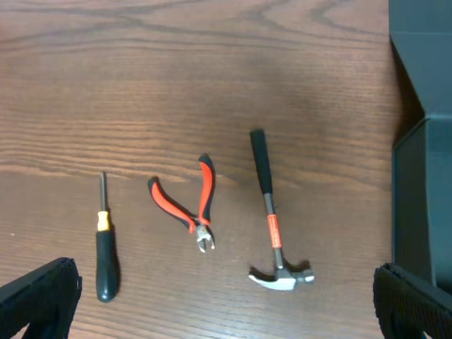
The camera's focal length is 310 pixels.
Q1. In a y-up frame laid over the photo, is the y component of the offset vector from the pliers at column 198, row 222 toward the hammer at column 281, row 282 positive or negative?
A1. Negative

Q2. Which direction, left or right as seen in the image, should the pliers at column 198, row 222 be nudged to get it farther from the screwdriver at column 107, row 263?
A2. Right

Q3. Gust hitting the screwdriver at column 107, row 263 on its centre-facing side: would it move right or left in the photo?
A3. Left

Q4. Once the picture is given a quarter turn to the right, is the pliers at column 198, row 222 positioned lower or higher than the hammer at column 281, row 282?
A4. Higher

